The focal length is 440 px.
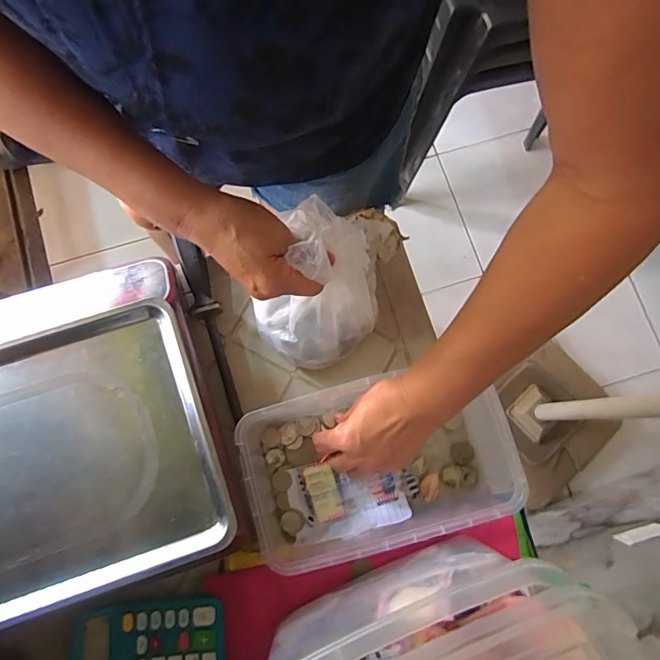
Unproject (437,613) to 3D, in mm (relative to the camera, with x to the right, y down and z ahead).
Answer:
(80, 214, 328)

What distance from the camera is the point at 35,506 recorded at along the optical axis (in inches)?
14.64

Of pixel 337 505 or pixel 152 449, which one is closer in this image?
pixel 152 449

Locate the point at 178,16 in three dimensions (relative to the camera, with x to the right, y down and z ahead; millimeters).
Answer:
(-69, -140, 204)

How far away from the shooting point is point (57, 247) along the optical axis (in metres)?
1.256

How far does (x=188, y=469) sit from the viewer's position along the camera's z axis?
15.87 inches

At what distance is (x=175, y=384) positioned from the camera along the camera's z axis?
1.321 feet

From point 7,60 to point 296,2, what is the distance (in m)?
0.211

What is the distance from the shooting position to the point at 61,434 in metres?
0.387

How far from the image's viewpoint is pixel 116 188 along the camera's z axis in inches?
12.97

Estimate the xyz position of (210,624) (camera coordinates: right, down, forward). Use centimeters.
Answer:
(-12.3, 30.2, 42.9)

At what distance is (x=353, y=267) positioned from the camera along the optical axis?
434 millimetres

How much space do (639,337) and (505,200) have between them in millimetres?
548

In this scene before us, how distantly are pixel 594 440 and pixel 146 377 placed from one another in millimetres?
1151

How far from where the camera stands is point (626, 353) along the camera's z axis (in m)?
1.363

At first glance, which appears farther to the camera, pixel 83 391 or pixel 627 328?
pixel 627 328

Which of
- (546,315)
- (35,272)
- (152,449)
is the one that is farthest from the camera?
(35,272)

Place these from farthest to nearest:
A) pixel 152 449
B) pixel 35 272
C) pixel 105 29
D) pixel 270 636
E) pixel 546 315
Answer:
pixel 35 272 → pixel 270 636 → pixel 152 449 → pixel 546 315 → pixel 105 29

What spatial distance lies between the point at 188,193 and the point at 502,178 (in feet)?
4.017

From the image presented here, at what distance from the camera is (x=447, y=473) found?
1.613 feet

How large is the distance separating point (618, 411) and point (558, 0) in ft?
2.795

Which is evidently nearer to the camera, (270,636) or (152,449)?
(152,449)

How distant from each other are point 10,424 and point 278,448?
264mm
